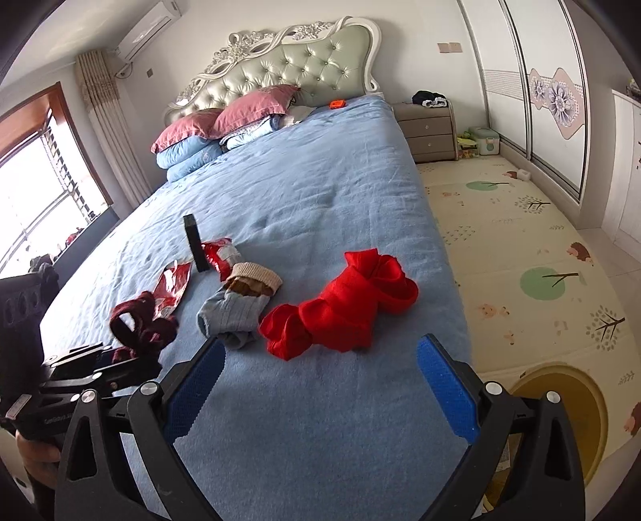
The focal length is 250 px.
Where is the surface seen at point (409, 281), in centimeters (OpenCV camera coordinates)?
(6.5, 0.8, 16.9)

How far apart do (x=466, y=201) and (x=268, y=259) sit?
47.36 inches

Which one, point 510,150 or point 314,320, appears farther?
point 510,150

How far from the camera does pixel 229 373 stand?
0.173 meters

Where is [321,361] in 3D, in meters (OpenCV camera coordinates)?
(0.001, 0.063, 0.162)

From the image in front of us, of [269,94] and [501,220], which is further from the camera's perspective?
[269,94]

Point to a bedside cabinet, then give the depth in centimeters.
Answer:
[428, 132], 137.7 centimeters

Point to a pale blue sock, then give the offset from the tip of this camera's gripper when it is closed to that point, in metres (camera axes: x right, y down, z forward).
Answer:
(232, 313), offset (-0.070, -0.002, 0.056)

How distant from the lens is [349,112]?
1.046 m

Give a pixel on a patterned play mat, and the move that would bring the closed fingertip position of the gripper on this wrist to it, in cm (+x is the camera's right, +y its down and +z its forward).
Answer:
(521, 249), offset (82.2, -12.1, 62.3)

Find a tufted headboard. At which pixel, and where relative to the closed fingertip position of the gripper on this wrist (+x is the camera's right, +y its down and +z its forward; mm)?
(296, 60), offset (-172, -1630, 1234)

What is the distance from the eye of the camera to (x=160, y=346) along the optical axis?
14.0 centimetres

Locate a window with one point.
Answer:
(36, 188)

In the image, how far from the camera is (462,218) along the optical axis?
1.000m

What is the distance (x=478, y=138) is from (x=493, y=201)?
802mm

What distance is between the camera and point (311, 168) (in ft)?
1.615

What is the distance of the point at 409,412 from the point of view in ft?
0.384

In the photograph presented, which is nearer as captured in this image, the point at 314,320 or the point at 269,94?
the point at 314,320

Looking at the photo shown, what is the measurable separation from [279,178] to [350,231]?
31.4 centimetres

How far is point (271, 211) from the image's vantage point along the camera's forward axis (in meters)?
0.387

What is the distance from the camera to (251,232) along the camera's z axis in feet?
1.165

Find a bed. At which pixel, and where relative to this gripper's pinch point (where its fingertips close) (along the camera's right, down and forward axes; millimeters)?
[320, 192], offset (1, -162, 257)

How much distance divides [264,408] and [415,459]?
101 mm
